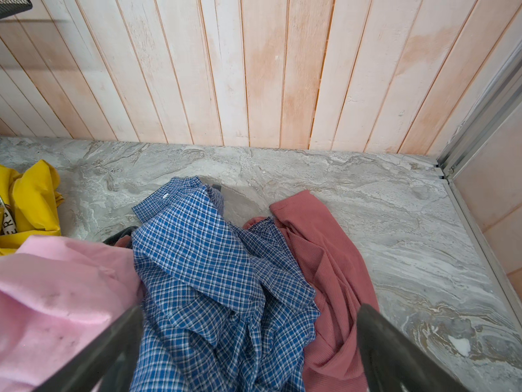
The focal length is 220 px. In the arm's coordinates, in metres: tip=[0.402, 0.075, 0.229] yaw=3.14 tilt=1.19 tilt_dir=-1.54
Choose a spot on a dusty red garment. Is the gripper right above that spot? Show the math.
Dusty red garment: pixel (328, 256)
Spot straight below the gripper: (258, 357)
Gap right in the picture ≈ 0.091 m
Gap up in the picture ≈ 0.103 m
Picture right, in the arm's axes = (cos(yaw), sin(yaw)) = (cos(3.14), sin(3.14)) = (-1.000, 0.002)
Picture up, in the arm's axes = (-sin(yaw), cos(yaw)) = (-0.002, -1.000)
Move = gap right × picture right + gap up × picture up = 0.091 × (-1.000, 0.002) + 0.103 × (-0.002, -1.000) = (-0.091, -0.103) m
New position = tip + move = (0.402, 0.075) + (-0.091, -0.103) = (0.311, -0.028) m
Distance to move = √((-0.091)² + (-0.103)²) = 0.137 m
Lined up (within 0.02 m)? 0.137 ≥ 0.02, so no
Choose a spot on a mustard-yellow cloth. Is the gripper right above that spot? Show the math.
Mustard-yellow cloth: pixel (32, 199)
Spot straight below the gripper: (258, 357)
Gap right in the picture ≈ -0.366 m
Gap up in the picture ≈ 0.209 m
Picture right, in the arm's axes = (cos(yaw), sin(yaw)) = (cos(3.14), sin(3.14)) = (-1.000, 0.002)
Picture up, in the arm's axes = (-sin(yaw), cos(yaw)) = (-0.002, -1.000)
Move = gap right × picture right + gap up × picture up = -0.366 × (-1.000, 0.002) + 0.209 × (-0.002, -1.000) = (0.366, -0.210) m
New position = tip + move = (0.402, 0.075) + (0.366, -0.210) = (0.768, -0.135) m
Distance to move = √(0.366² + (-0.210)²) = 0.422 m
Lined up (within 0.02 m)? 0.422 ≥ 0.02, so no
